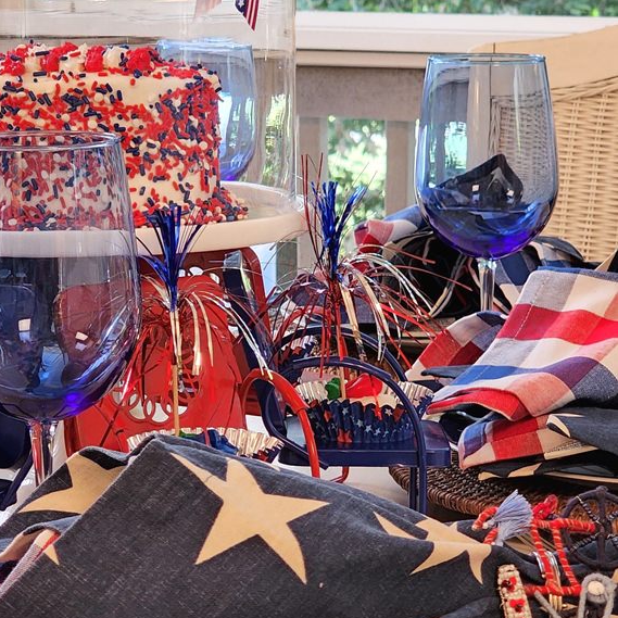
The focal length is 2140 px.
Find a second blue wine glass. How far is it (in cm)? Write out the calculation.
Position in the image: (38, 275)
Edges: (35, 131), (38, 480)
Apparent size = √((38 - 35)² + (480 - 131)²) = 349 px
Real size ≈ 16.8 cm
Depth = focal length · real size / apparent size = 2140 · 16.8 / 349 = 103.0 cm
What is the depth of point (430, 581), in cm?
96.9
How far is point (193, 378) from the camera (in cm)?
117.9
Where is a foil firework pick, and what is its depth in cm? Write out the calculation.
Position in the image: (184, 332)
Edges: (175, 204), (189, 425)
Apparent size = √((189 - 175)² + (425 - 204)²) = 221 px
Real size ≈ 12.2 cm
Depth = focal length · real size / apparent size = 2140 · 12.2 / 221 = 118.1 cm
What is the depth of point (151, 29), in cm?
190.5
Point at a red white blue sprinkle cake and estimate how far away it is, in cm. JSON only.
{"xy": [117, 105], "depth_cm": 133.7}
